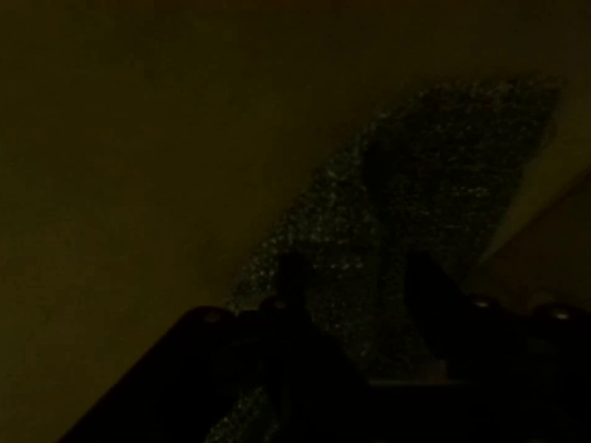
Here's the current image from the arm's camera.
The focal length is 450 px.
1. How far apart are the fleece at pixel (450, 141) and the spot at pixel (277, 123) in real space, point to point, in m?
~0.069 meters
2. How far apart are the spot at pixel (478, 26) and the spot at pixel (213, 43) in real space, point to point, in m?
~0.099 meters
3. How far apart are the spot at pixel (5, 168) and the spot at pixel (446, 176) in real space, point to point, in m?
~0.172 meters
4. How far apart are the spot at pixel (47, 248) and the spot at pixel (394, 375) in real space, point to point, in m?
~0.166 meters
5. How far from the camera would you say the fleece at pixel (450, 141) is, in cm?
Close to 18.3 centimeters.
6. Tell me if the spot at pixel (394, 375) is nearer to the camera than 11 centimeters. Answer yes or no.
No
